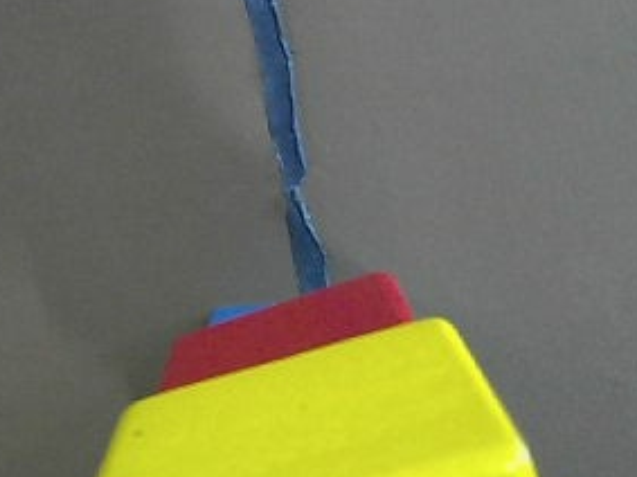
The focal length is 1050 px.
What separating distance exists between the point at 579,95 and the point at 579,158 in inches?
0.65

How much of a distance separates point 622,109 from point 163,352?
0.448 ft

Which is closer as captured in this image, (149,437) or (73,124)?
(149,437)

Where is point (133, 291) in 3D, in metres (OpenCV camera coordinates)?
(-0.048, 0.014, 0.275)

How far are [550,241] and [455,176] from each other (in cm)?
3.1

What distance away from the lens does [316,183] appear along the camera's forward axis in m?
0.273

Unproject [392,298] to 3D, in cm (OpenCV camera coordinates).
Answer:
(1.4, 1.1, 19.8)

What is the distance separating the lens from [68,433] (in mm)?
282

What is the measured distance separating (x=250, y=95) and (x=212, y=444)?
0.143 m

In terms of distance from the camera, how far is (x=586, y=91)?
0.273 metres

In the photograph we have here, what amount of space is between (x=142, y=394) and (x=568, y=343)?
0.114 metres

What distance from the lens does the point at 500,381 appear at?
0.941 feet

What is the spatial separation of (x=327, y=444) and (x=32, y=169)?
162mm

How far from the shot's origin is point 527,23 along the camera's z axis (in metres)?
0.269

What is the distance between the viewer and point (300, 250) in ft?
0.906

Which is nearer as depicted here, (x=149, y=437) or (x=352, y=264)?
(x=149, y=437)

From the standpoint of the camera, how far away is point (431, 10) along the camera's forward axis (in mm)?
266

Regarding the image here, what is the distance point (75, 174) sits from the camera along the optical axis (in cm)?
26.9

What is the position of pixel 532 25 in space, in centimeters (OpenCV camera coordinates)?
(5.5, -5.5, 26.9)

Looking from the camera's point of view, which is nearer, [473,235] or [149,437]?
[149,437]

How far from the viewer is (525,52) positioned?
10.64 inches
